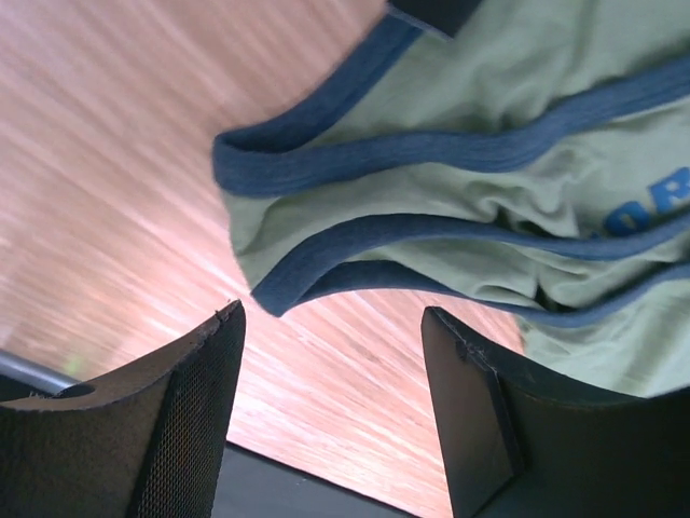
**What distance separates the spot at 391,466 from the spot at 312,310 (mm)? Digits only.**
193

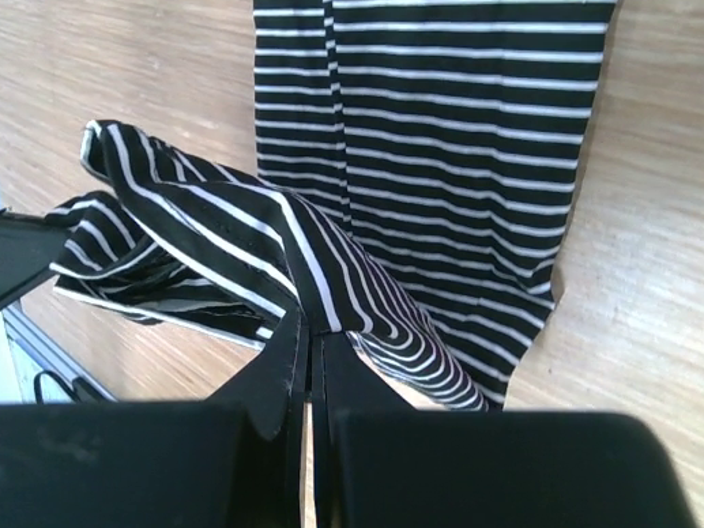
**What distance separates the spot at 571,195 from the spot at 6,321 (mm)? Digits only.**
807

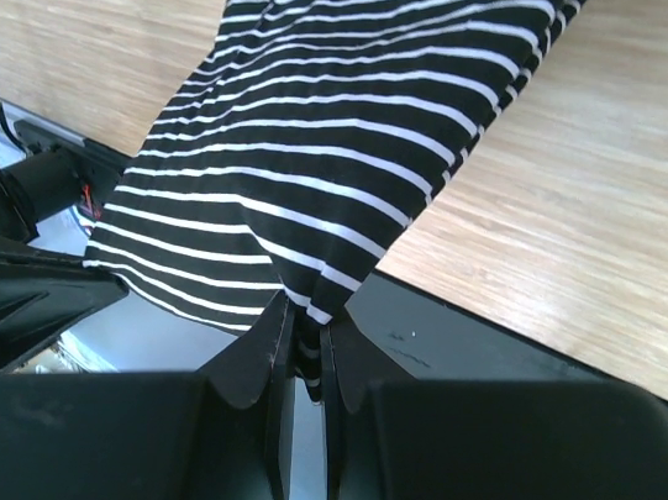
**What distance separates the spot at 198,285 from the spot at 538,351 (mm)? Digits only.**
204

